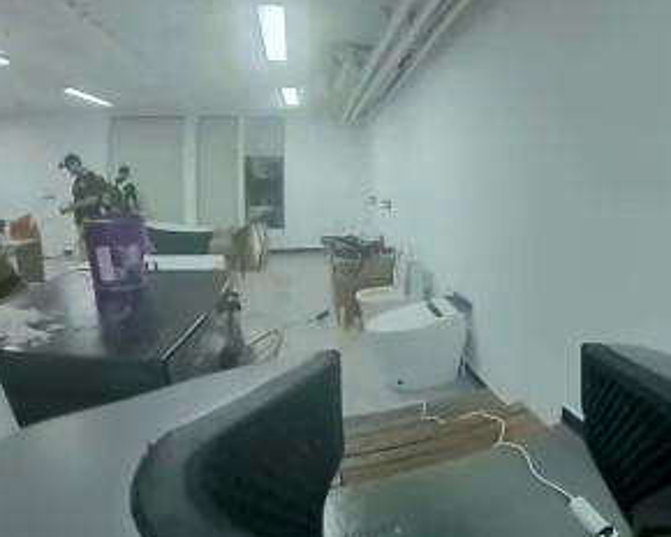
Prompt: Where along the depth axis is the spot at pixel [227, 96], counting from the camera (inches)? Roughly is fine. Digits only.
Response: 186

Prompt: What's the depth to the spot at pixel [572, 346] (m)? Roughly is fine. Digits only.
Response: 1.24

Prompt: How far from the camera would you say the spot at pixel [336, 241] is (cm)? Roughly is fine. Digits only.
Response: 352

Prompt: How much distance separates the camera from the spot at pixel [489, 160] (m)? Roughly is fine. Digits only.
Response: 1.75

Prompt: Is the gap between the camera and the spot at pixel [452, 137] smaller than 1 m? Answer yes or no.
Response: no

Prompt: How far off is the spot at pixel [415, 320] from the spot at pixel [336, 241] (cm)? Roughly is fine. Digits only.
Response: 148

